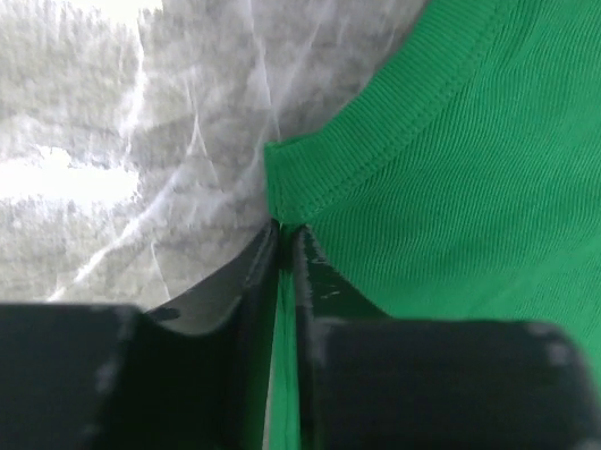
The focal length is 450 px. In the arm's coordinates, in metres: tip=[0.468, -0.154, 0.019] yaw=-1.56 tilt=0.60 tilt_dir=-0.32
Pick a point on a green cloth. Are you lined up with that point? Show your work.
Green cloth: at (490, 183)
Going straight down, the gripper lands at: (283, 227)
Gap right in the image ≈ 0.077 m
Gap up in the image ≈ 0.012 m
Image right, in the arm's axes = (cos(yaw), sin(yaw)) = (cos(-1.56), sin(-1.56)) = (0.011, -1.000)
Image up, in the arm's axes = (-sin(yaw), cos(yaw)) = (1.000, 0.011)
Move = gap right × image right + gap up × image up = 0.077 × (0.011, -1.000) + 0.012 × (1.000, 0.011) = (0.013, -0.077) m
Goal = tip + move = (0.468, -0.154) + (0.013, -0.077) = (0.481, -0.231) m
Length of the move = √(0.013² + (-0.077)²) = 0.078 m
Lined up (within 0.02 m)? 0.078 ≥ 0.02, so no
